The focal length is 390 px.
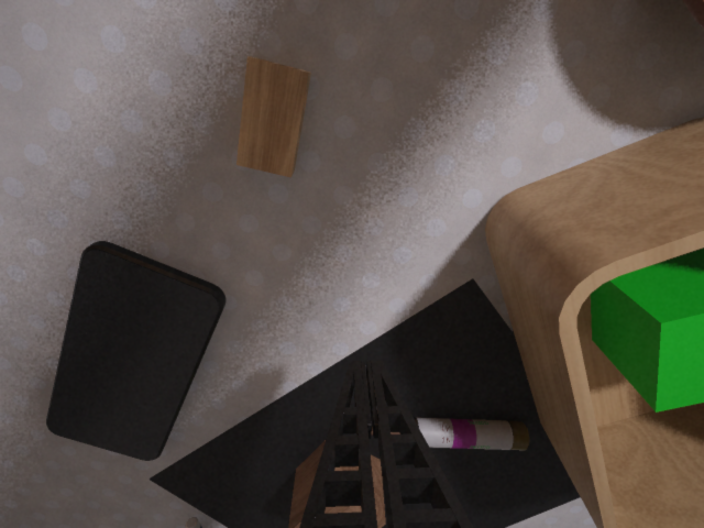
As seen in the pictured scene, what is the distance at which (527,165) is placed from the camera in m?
0.181

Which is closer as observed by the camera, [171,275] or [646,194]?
[646,194]

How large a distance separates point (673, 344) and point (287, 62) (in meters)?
0.197

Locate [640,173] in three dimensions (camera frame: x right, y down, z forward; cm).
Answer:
(11.3, -3.6, 15.1)

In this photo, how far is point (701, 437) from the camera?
0.227 metres

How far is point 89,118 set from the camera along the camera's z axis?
0.557 feet

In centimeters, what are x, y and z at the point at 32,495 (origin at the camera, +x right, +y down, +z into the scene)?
(-24.1, 17.5, 29.2)

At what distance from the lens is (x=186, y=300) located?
0.204 meters

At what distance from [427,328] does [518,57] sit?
0.140 meters

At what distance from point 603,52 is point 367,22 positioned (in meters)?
0.098

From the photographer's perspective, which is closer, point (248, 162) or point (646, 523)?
point (248, 162)

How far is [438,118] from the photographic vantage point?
0.561 feet

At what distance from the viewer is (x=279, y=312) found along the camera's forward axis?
0.218 meters

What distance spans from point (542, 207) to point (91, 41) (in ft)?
0.643

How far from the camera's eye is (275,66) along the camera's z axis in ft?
0.493

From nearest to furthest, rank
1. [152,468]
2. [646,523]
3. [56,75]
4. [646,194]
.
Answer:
[646,194], [56,75], [646,523], [152,468]

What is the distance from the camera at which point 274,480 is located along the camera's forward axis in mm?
284
